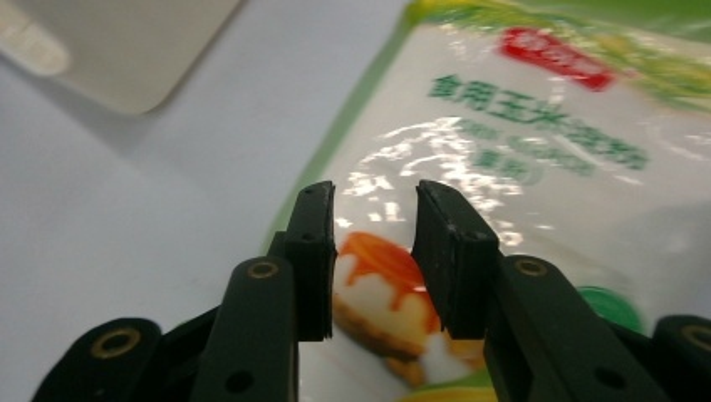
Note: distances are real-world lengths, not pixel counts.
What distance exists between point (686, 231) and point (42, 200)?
0.990ft

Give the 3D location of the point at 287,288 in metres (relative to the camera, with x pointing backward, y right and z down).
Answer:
(-0.067, -0.012, 0.016)

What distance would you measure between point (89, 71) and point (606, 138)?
21.5 centimetres

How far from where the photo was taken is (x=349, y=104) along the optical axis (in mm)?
174

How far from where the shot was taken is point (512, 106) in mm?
150

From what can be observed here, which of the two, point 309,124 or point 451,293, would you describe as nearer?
point 451,293

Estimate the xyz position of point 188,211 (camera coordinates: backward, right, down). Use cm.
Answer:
(-17.7, -8.1, 0.5)

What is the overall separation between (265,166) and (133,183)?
3.05 inches

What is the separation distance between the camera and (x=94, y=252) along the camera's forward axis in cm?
18.4

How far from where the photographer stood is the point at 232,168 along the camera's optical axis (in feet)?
0.588

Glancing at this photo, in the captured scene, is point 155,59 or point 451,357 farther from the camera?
point 155,59

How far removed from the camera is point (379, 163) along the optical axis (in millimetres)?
156

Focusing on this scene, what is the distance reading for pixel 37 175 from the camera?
8.48 inches

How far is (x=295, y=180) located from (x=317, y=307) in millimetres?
98

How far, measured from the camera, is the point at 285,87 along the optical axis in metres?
0.187

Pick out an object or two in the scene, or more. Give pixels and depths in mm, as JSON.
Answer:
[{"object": "packet", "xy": [518, 168], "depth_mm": 135}, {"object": "tray", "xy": [126, 51], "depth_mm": 165}]

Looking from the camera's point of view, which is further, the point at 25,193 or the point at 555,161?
the point at 25,193

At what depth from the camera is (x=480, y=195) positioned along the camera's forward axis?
0.134m
